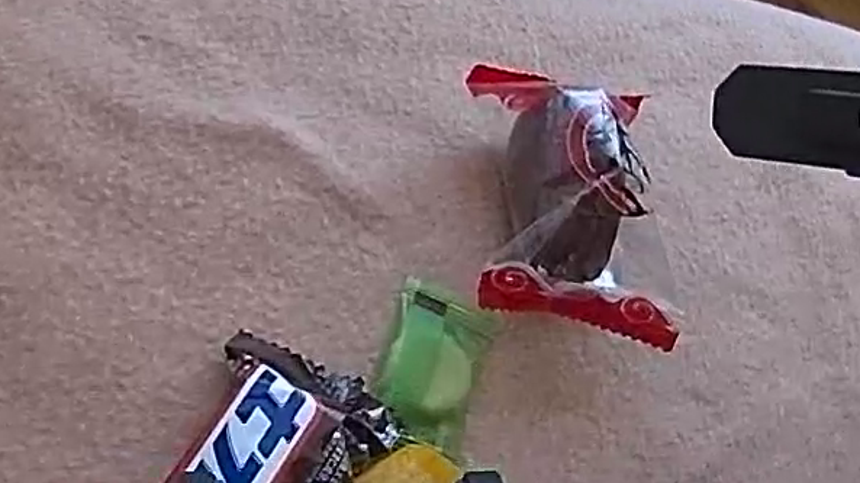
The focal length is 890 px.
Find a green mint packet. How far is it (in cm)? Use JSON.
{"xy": [432, 348], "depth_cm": 20.9}
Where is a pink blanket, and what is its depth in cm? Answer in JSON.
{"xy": [79, 153], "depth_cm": 20.8}
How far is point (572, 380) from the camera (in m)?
0.22
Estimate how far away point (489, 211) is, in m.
0.24
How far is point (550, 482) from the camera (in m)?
0.21
